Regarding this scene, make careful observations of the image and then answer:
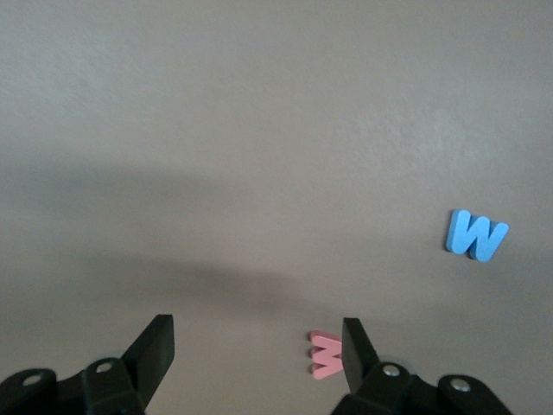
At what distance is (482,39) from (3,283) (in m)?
0.377

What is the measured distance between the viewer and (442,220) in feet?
0.788

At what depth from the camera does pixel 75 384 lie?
4.38 inches

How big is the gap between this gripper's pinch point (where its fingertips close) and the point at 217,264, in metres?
0.088

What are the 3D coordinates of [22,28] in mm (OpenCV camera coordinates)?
(-168, -119, 218)

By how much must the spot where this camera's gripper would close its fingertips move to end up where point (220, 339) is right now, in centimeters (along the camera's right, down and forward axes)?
(-3.3, 3.3, 8.5)

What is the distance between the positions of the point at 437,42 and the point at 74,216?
0.910ft

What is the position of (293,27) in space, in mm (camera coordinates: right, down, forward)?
(9, -122, 221)

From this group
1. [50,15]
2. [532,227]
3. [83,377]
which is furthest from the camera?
[532,227]

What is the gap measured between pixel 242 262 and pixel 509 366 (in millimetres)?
221

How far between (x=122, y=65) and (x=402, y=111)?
0.192 meters

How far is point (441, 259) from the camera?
0.801ft

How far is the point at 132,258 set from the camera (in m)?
0.240

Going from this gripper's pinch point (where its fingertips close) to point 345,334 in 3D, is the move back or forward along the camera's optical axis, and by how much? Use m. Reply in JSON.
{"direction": "back", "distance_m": 0.020}

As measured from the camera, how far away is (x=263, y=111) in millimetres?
228

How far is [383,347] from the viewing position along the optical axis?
0.253 meters

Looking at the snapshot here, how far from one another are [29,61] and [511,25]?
1.057ft

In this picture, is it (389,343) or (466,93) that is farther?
(389,343)

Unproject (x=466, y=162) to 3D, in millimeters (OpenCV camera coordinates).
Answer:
(132, -34, 235)

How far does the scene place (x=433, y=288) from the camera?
0.810 feet

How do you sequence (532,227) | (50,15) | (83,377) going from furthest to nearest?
(532,227), (50,15), (83,377)

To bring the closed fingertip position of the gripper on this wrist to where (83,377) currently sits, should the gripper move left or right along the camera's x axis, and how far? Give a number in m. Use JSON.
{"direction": "left", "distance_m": 0.054}

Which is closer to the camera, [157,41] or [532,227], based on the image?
[157,41]

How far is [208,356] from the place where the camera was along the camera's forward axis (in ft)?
0.824

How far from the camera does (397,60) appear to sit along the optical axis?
0.737 ft

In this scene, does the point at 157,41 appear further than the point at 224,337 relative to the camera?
No
